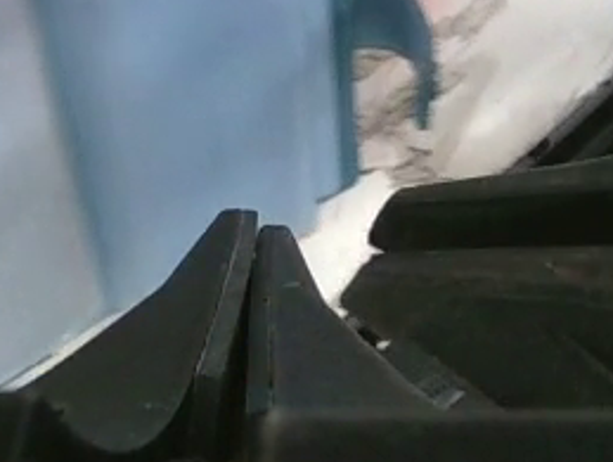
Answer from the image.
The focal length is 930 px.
What distance is the surface at (x=178, y=36) from the camera at, in centimetres? Just the number.

20.1

The surface at (x=164, y=167) is how far from the camera, in centimetres? Just the number.

21.6

I'd like the distance from the camera to the surface at (x=226, y=29). Answer in centimetres. Just the number.

20.8

From the camera, how far is the surface at (x=157, y=20), in centimetres? Just the number.

19.5

What's the z-distance of the surface at (x=595, y=382) from the camera, in centimetres? Just the number.

15.6

Depth estimate for the surface at (x=235, y=86), please. Answer in centimetres. Just the number.

21.8

Tell me the distance between the surface at (x=157, y=20) and the surface at (x=235, y=86). Answer in centimetres. Just the number.

3.0

what is distance between the surface at (x=178, y=36) and the surface at (x=233, y=249)
Answer in centimetres. Just the number.

8.8

